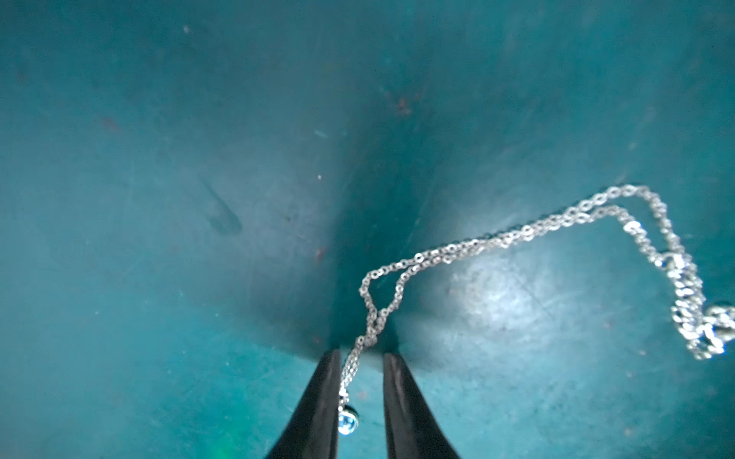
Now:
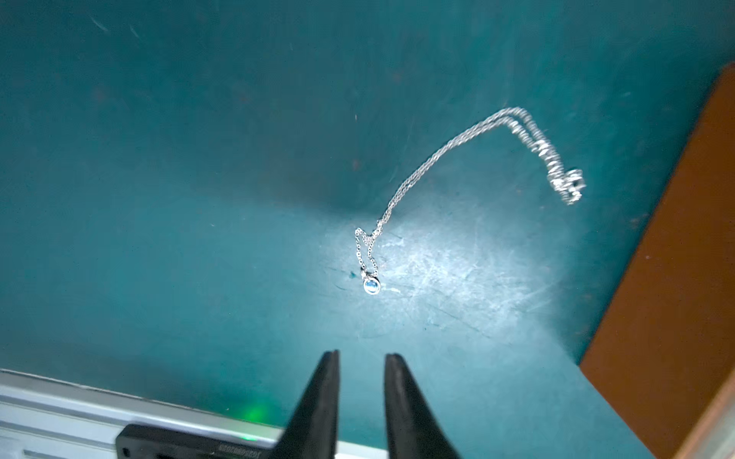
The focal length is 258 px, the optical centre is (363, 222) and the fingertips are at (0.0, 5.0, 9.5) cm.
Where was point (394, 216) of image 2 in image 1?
[384, 335]
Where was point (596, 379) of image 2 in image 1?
out of view
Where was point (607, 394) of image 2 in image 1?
out of view
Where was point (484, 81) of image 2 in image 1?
[585, 134]
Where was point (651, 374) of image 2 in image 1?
out of view
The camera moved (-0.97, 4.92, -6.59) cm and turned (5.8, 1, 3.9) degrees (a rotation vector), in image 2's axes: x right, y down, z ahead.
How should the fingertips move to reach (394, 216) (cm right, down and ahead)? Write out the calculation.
Match in image 1: (384, 335)
Lens distortion: small
With the camera's turn undone = (384, 335) rotated by (-5.8, -1, -3.9) degrees = (389, 366)
Shift in y = 366 - 216 = 150 px
Pixels from centre = 366 - 222 = 144 px
Depth = (focal length * move down - pixels from centre * move ahead) / shift = (258 * 4.92 - 144 * (-6.59)) / 150 = (1269.36 - (-948.96)) / 150 = 2218.32 / 150 = 14.8 cm
Right of the camera = (x - centre x) * depth / focal length = (394 - 363) * 14.8 / 258 = 1.8 cm
Down from the camera = (y - centre y) * depth / focal length = (216 - 222) * 14.8 / 258 = -0.3 cm
Offset = (right, down, depth) - fingertips = (1.8, -0.3, 14.8) - (0.0, 5.0, 9.5) = (1.8, -5.3, 5.3) cm
Would the fingertips close on that exact spot? no
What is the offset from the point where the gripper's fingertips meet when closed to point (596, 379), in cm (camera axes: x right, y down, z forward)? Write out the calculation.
Match in image 1: out of view, so can't triangulate
Depth ≈ 15.6 cm
Right of the camera ≈ 14.2 cm
Down from the camera ≈ 9.0 cm
Offset = (right, down, depth) - fingertips = (14.2, 9.0, 15.6) - (0.0, 5.0, 9.5) = (14.2, 4.0, 6.1) cm
Would the fingertips close on that exact spot? no
